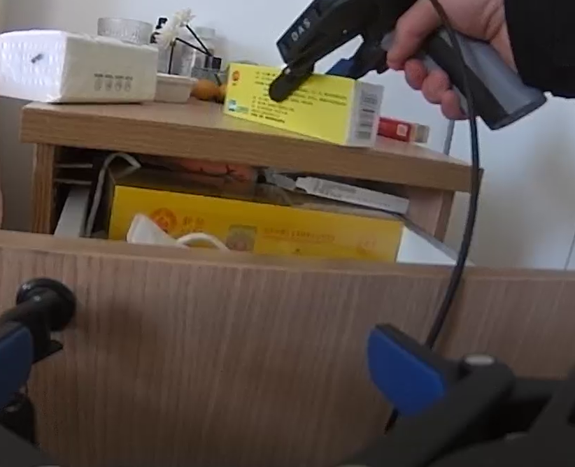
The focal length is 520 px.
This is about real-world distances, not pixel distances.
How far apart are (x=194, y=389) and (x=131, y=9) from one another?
2.254 ft

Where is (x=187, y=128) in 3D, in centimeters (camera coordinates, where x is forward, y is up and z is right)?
(36.4, 7.6, -7.2)

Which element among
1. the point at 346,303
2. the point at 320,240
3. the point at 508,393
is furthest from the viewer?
the point at 320,240

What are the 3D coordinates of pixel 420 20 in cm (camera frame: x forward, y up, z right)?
(32.3, 14.1, 9.4)

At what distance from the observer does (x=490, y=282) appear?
241 millimetres

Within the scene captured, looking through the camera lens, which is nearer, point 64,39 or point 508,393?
point 508,393

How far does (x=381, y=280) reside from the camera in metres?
0.219

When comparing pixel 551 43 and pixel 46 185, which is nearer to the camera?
pixel 551 43

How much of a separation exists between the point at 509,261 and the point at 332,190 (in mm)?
482

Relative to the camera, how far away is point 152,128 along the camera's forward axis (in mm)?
355

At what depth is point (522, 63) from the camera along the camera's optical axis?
0.295 metres

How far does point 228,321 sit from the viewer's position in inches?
7.99

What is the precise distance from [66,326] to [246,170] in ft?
1.090

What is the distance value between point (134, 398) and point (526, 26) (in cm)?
29.9

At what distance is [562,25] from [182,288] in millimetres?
260

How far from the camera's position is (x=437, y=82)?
0.344 m

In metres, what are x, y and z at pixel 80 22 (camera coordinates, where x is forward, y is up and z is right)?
(0.699, 0.325, -0.309)

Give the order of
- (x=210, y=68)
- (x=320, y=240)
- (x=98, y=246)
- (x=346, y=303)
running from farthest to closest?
1. (x=210, y=68)
2. (x=320, y=240)
3. (x=346, y=303)
4. (x=98, y=246)

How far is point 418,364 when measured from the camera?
112mm

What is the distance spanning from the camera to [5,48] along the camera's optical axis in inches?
14.53

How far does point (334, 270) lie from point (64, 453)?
14.4cm

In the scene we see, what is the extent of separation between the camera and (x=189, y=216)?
0.400 meters

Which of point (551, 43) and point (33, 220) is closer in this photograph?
point (551, 43)
